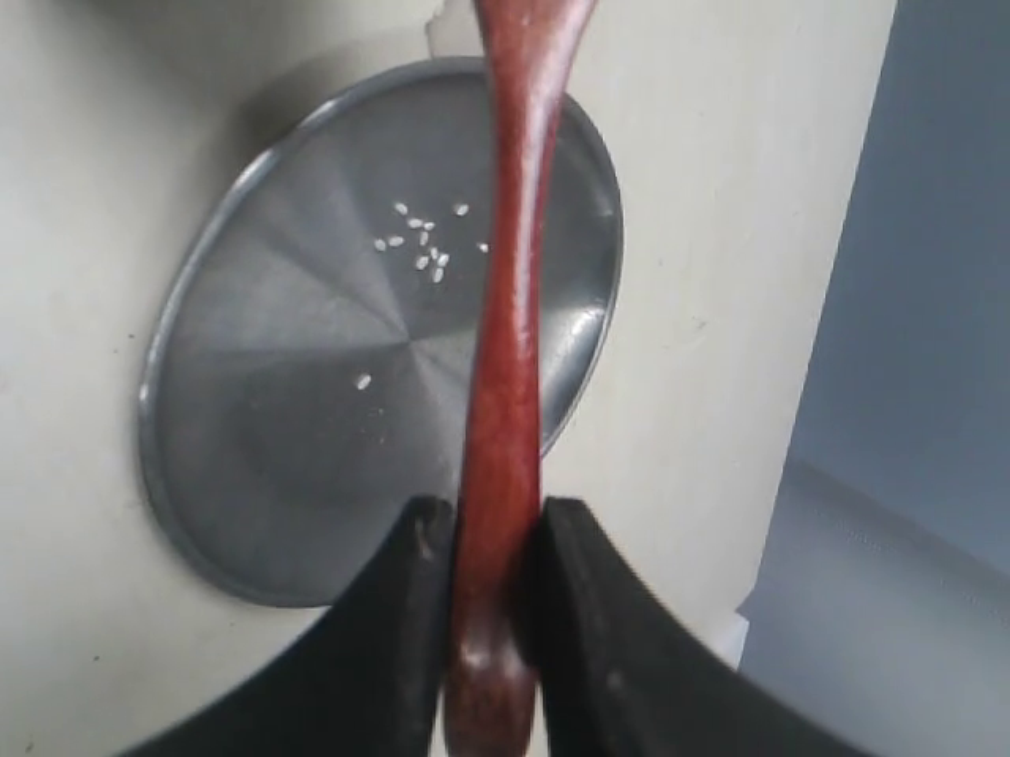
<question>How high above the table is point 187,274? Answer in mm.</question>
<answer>15 mm.</answer>
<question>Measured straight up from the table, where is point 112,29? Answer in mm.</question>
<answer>0 mm.</answer>
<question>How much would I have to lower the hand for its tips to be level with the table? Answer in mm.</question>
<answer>132 mm.</answer>
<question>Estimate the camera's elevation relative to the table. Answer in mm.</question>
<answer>190 mm.</answer>
